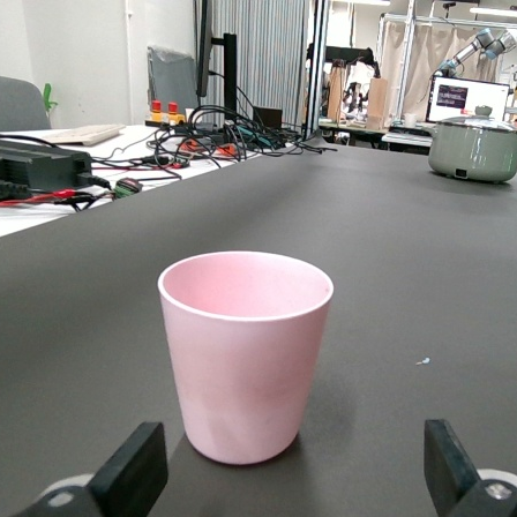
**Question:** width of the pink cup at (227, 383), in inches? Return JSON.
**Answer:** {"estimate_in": 2.4}

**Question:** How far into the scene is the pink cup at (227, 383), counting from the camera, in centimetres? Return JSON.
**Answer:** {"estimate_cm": 17.8}

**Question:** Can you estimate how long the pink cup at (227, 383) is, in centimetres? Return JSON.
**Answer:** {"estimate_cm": 10.0}

